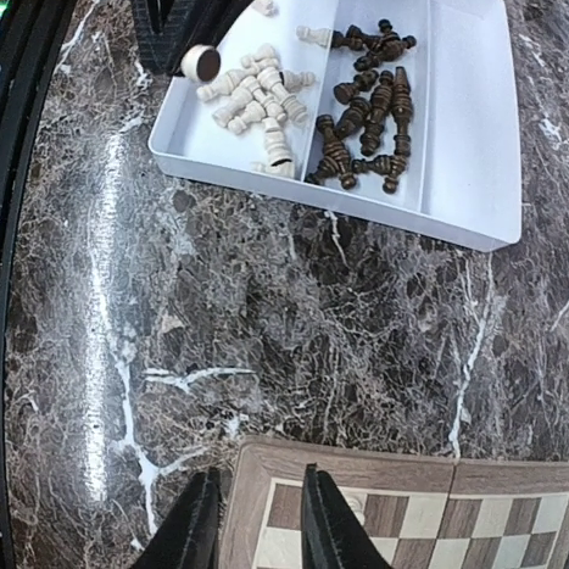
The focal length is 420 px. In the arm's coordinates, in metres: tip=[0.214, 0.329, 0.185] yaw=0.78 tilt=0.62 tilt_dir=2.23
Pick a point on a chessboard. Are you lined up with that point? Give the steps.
Chessboard: at (431, 513)
Spot straight below the gripper: (239, 402)
Offset right in the image: about 0.126 m
Offset up in the image: about -0.081 m
Image right, in the arm's axes = (cos(yaw), sin(yaw)) = (cos(0.78), sin(0.78)) = (0.711, 0.703)
Image up, in the arm's axes = (-sin(yaw), cos(yaw)) = (-0.703, 0.711)
Move = offset right * image right + offset up * image up = 0.126 * (0.711, 0.703) + (-0.081) * (-0.703, 0.711) = (0.147, 0.031) m
Goal = tip + move = (0.214, 0.329) + (0.147, 0.031) = (0.361, 0.360) m
Length of the move = sqrt(0.147^2 + 0.031^2) = 0.150 m
Lined up (within 0.02 m)? 0.150 >= 0.02, so no
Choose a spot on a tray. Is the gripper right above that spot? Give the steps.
Tray: at (458, 196)
Spot straight below the gripper: (239, 402)
Offset right in the image: about 0.168 m
Offset up in the image: about 0.145 m
Image right, in the arm's axes = (cos(yaw), sin(yaw)) = (cos(0.78), sin(0.78)) = (0.711, 0.703)
Image up, in the arm's axes = (-sin(yaw), cos(yaw)) = (-0.703, 0.711)
Move = offset right * image right + offset up * image up = 0.168 * (0.711, 0.703) + 0.145 * (-0.703, 0.711) = (0.018, 0.221) m
Goal = tip + move = (0.214, 0.329) + (0.018, 0.221) = (0.232, 0.550) m
Length of the move = sqrt(0.018^2 + 0.221^2) = 0.222 m
Lined up (within 0.02 m)? 0.222 >= 0.02, so no
